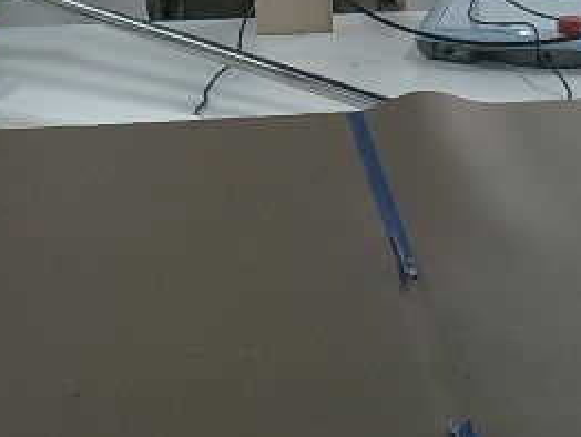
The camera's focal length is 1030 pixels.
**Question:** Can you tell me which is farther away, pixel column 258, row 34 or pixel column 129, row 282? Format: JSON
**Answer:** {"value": "pixel column 258, row 34"}

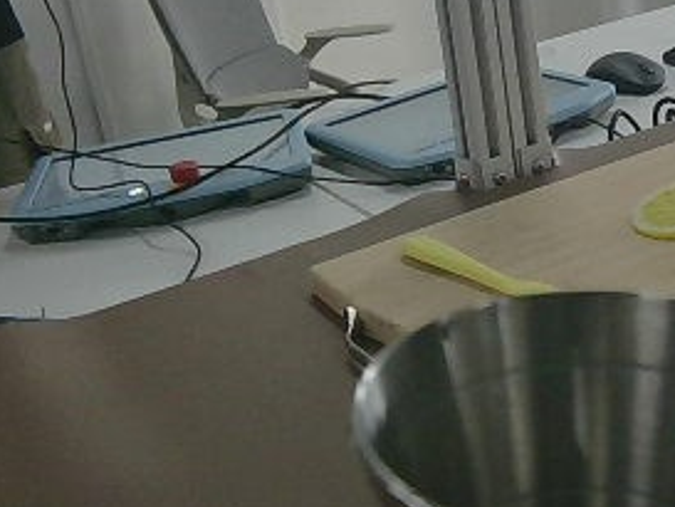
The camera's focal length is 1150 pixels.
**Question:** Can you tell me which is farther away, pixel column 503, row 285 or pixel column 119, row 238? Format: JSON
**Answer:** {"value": "pixel column 119, row 238"}

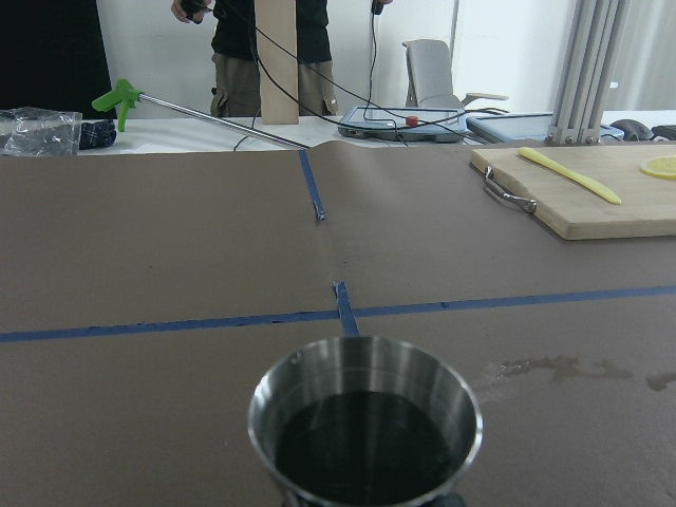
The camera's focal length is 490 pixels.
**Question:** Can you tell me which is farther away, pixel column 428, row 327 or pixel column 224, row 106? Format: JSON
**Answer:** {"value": "pixel column 224, row 106"}

